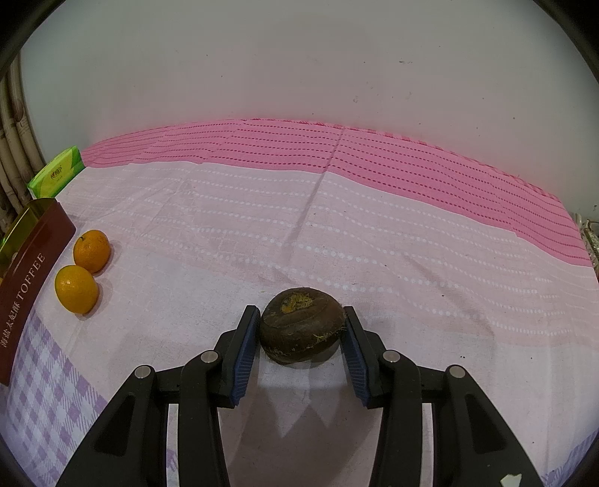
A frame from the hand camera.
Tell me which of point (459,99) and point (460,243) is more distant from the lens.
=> point (459,99)
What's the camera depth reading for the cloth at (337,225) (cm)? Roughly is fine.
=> 17
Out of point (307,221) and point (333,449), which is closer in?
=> point (333,449)
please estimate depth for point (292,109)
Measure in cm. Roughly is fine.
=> 30
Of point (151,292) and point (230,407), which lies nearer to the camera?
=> point (230,407)
